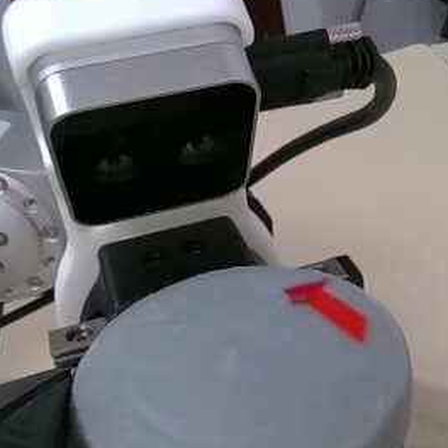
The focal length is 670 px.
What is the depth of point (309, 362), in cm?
9.3
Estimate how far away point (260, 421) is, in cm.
8.6
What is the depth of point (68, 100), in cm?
11.8
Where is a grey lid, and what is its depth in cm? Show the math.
Location: (231, 413)
Opposite edges: (74, 416), (409, 385)
Span in the image = sqrt((409 - 74)^2 + (416 - 385)^2) = 336 px
Physical span ≈ 4.6 cm
Depth = focal length * physical span / span in the image = 670 * 4.6 / 336 = 9.2 cm
